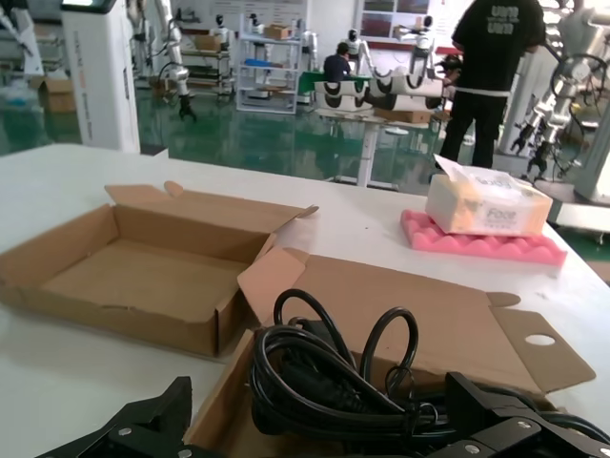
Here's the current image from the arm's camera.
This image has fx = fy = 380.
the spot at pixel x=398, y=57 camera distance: 5.988 metres
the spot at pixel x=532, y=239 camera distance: 0.564 metres
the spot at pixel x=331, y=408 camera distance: 0.202 metres
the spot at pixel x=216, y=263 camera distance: 0.490 metres
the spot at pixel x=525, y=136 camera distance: 2.256 metres
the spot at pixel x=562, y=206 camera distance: 1.940 metres
